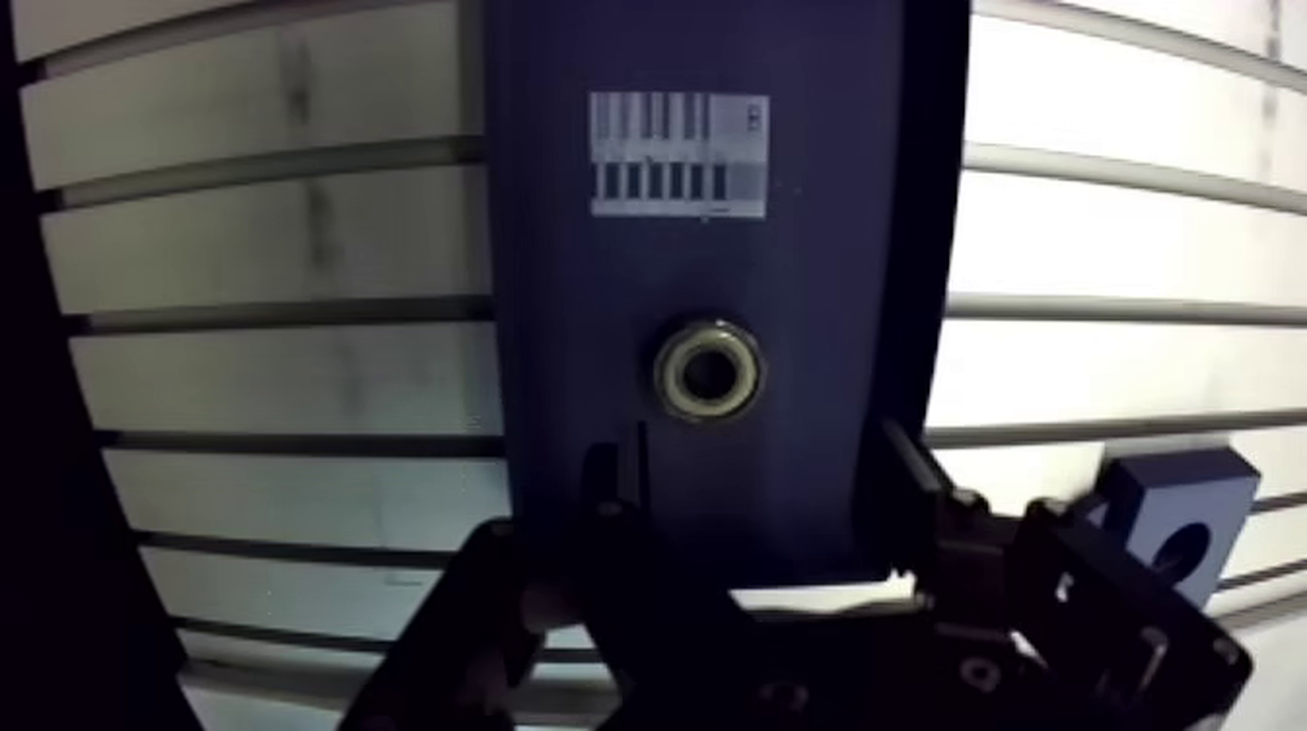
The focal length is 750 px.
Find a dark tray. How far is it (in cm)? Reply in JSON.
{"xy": [563, 234], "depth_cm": 21.3}
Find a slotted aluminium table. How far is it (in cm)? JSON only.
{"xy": [253, 234], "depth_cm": 21.9}
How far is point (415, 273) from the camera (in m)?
0.224
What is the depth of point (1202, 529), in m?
0.244
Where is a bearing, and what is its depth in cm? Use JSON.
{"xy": [706, 370], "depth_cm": 22.6}
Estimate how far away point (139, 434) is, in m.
0.256
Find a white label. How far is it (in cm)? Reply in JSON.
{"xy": [681, 154], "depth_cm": 20.4}
